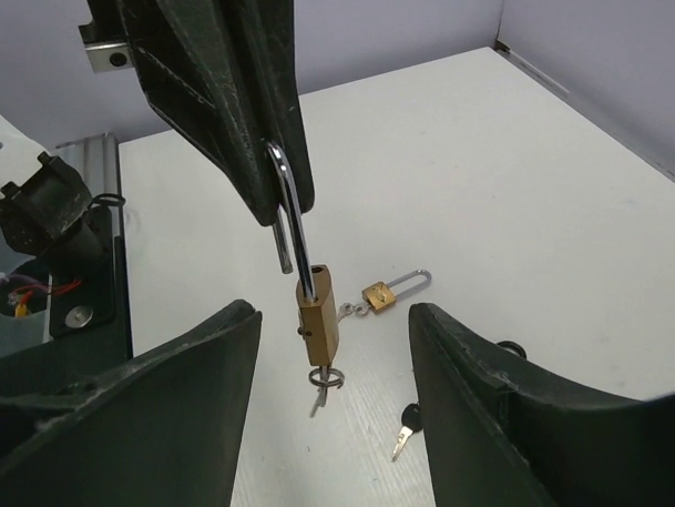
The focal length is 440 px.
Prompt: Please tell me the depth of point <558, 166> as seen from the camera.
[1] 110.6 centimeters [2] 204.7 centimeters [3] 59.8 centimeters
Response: 3

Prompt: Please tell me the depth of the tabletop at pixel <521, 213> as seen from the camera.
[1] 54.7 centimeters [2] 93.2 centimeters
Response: 1

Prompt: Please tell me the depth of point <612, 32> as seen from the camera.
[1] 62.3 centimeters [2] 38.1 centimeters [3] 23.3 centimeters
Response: 1

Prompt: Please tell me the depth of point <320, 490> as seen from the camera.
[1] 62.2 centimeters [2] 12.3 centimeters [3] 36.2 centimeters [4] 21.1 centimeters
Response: 3

